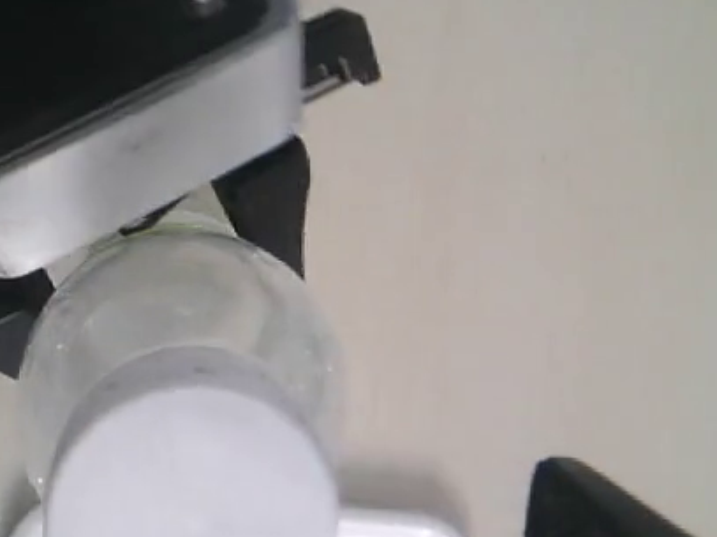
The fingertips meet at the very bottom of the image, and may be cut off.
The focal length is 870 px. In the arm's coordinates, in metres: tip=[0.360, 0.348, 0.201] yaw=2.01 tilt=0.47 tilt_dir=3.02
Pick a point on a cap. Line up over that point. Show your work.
Cap: at (187, 502)
Going straight down, the gripper lands at: (262, 524)
Offset right in the picture ≈ -0.013 m
Offset up in the picture ≈ 0.005 m
Picture right, in the arm's axes = (cos(yaw), sin(yaw)) = (cos(2.01), sin(2.01)) = (-0.425, 0.905)
Picture up, in the arm's axes = (-sin(yaw), cos(yaw)) = (-0.905, -0.425)
Move = offset right · picture right + offset up · picture up = -0.013 · (-0.425, 0.905) + 0.005 · (-0.905, -0.425) = (0.001, -0.014) m
Target = tip + move = (0.360, 0.348) + (0.001, -0.014) = (0.361, 0.334) m
Distance to move = √(0.001² + (-0.014)²) = 0.014 m
Lined up before the move (within 0.02 m)? 0.014 < 0.02, so yes
